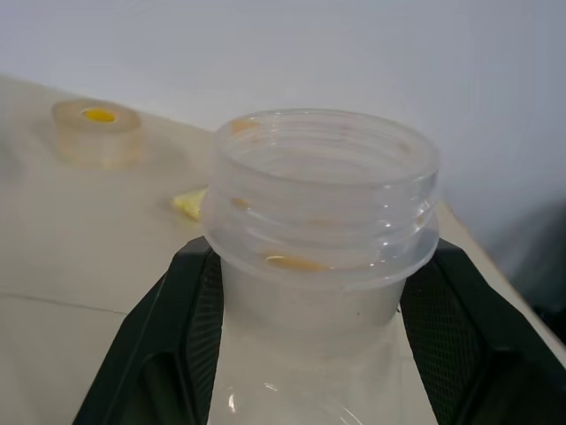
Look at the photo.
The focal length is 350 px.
**What is the range offset of pixel (541,123) behind pixel (102,116) (mm)?**
283

**What is the range offset of pixel (561,181) behind pixel (233,302) (mm)?**
719

**What is the range offset of pixel (531,251) behind pixel (439,256) (mm)?**
817

**Camera distance of pixel (119,343) (mm)?**
61

